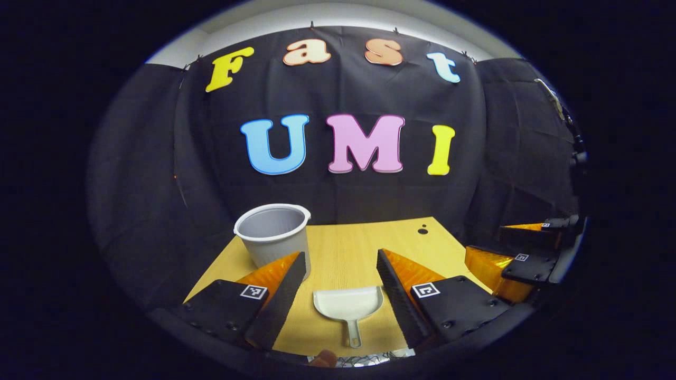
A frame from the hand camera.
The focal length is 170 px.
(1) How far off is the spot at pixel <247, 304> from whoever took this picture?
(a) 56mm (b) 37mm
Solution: a
